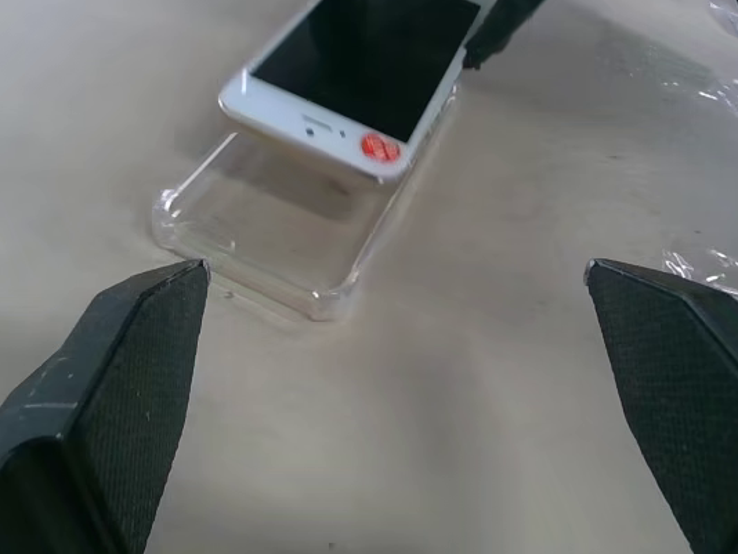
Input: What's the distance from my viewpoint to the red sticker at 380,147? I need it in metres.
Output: 0.146
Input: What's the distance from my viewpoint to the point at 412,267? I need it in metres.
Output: 0.144
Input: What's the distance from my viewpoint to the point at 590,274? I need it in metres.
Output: 0.099
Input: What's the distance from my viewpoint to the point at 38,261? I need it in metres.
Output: 0.121
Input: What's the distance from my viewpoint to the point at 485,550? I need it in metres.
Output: 0.104
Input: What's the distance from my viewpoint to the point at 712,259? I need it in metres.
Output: 0.171
